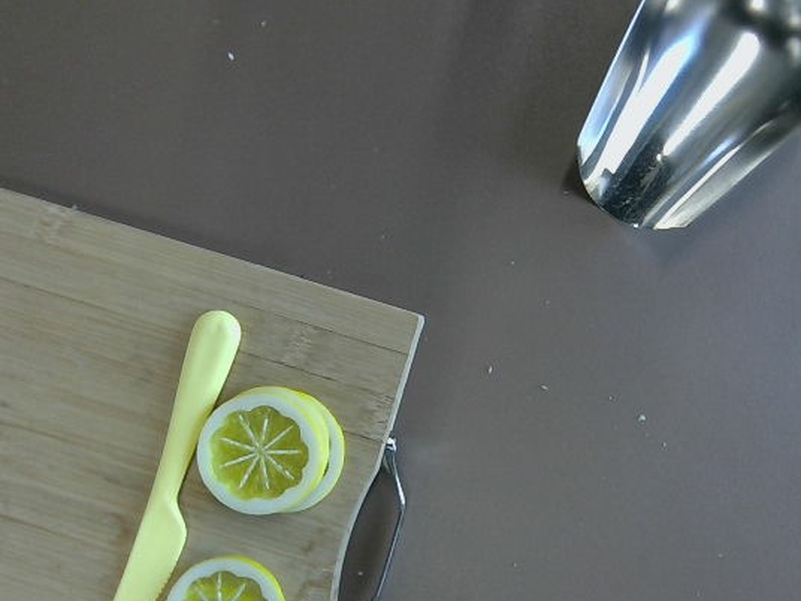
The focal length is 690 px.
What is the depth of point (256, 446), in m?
0.323
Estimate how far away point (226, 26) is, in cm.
34.9
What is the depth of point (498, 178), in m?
0.349
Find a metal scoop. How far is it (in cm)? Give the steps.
Location: (719, 94)
Edge pixels: (624, 39), (799, 126)
Size in the image = sqrt((799 - 624)^2 + (126 - 39)^2) = 195 px
Real size ≈ 9.1 cm
Depth = focal length * real size / size in the image = 690 * 9.1 / 195 = 32.2 cm
